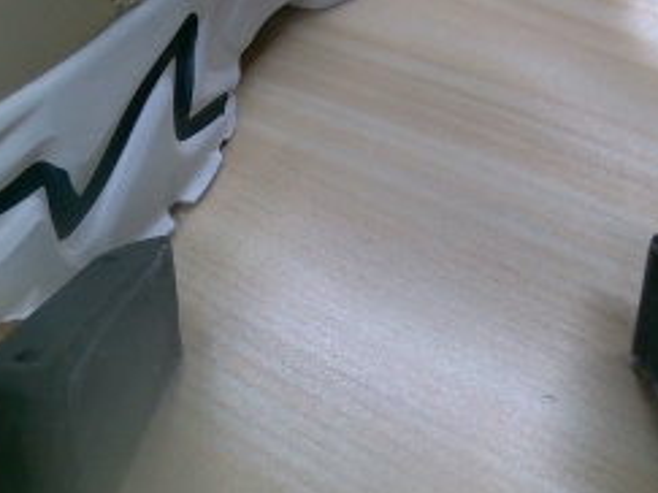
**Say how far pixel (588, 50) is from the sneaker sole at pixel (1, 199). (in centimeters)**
Estimated: 12.3 centimeters.

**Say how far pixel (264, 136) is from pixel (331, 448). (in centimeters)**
Estimated: 6.4 centimeters.

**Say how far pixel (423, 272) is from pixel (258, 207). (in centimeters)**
Estimated: 3.6 centimeters.

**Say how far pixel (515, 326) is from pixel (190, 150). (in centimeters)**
Estimated: 6.9 centimeters.

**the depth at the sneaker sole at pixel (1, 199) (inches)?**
Approximately 3.4 inches.

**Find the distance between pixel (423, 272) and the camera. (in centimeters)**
11.0 centimeters.

